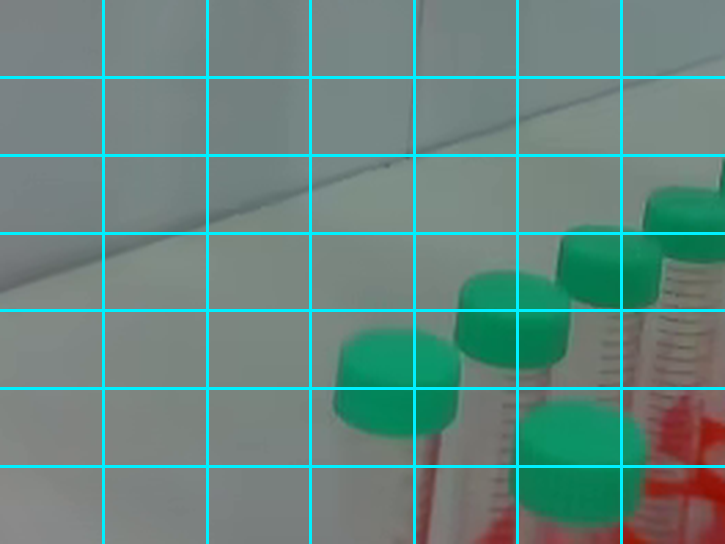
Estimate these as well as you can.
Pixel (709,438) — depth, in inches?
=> 15.7in
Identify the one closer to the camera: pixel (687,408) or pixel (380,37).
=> pixel (687,408)
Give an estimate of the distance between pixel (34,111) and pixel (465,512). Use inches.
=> 11.4in
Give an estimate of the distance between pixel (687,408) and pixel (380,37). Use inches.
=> 13.5in
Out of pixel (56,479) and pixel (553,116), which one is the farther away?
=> pixel (553,116)
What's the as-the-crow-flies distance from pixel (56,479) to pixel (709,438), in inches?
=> 7.0in
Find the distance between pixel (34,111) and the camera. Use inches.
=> 22.1in
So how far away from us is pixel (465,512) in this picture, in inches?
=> 12.8in
